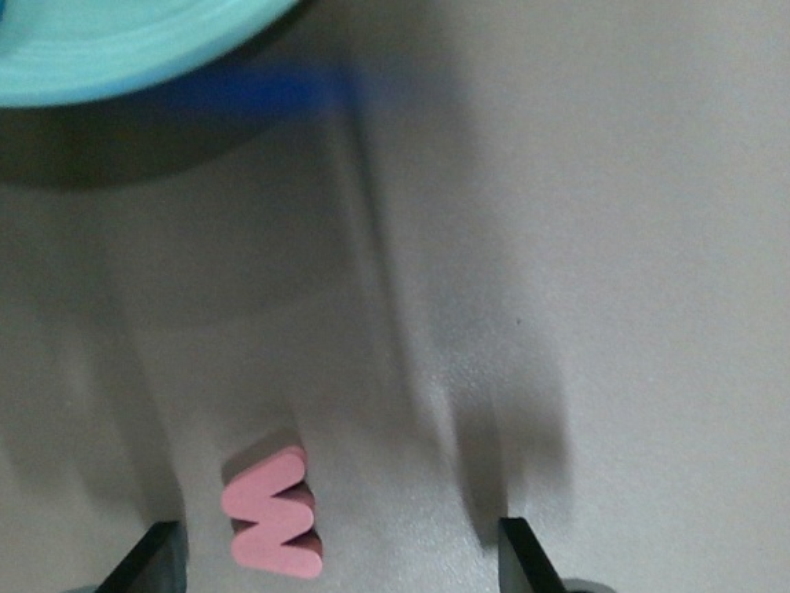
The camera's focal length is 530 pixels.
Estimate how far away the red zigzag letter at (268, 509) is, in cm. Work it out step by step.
Physical size ≈ 3.2 cm
Edges: (261, 462), (279, 572)
Apparent size = √((279 − 261)² + (572 − 462)²) = 111 px
Distance from the camera = focal length × physical size ÷ apparent size = 530 × 3.2 ÷ 111 = 15.3 cm
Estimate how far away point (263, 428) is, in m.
0.149
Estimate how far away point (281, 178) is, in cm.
14.1
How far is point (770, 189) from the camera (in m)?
0.144
